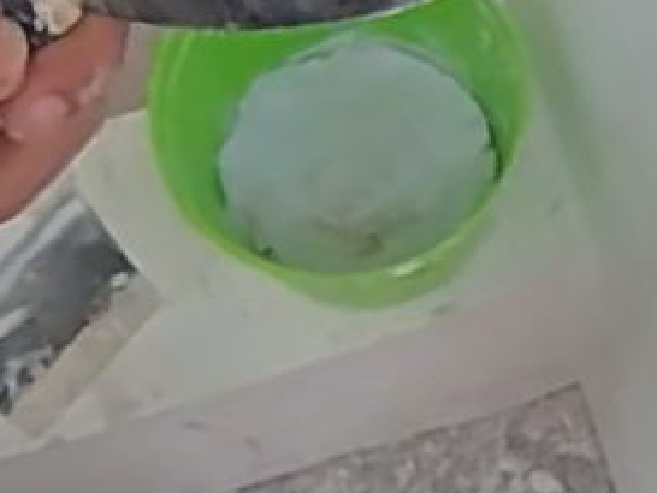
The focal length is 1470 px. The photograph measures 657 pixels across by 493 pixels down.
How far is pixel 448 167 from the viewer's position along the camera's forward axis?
3.049ft

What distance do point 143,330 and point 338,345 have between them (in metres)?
0.12

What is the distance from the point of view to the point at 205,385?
0.96 metres

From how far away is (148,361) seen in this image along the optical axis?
963 mm

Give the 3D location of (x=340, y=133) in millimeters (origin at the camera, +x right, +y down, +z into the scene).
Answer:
(8, -73, 955)

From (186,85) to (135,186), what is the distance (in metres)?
0.14

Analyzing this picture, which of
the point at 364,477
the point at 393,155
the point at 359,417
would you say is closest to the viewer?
the point at 393,155

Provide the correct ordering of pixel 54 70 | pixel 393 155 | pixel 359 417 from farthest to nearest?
pixel 359 417 > pixel 393 155 > pixel 54 70

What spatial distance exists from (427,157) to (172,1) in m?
0.65

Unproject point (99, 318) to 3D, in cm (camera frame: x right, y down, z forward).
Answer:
(-14.6, 4.7, 97.2)

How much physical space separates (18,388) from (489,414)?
48.9 centimetres

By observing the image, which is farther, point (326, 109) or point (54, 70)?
point (326, 109)

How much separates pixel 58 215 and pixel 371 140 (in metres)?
0.21

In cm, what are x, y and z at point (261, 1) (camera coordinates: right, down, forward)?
(-1.3, -4.7, 28.7)

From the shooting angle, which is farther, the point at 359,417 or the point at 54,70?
the point at 359,417

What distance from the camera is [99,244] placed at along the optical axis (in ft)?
3.22

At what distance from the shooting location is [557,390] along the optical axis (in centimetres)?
129.0

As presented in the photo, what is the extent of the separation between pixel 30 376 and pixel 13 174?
2.204 feet

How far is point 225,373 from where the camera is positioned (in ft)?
3.15

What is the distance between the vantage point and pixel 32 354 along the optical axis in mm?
972

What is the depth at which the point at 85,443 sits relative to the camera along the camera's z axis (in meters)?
0.96

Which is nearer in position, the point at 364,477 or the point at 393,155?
the point at 393,155

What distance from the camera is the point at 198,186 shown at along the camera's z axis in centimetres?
89.5
